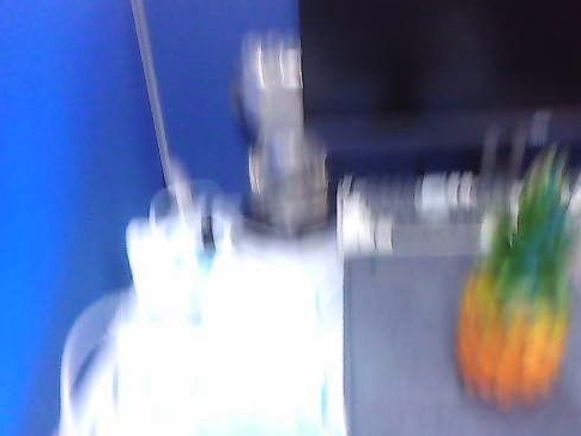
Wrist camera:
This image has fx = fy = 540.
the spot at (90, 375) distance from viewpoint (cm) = 55.9
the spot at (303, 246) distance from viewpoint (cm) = 77.0
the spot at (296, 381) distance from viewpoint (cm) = 47.2
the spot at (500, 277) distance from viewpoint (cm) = 44.9
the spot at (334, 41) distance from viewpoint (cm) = 64.9
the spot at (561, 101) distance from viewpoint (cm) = 68.2
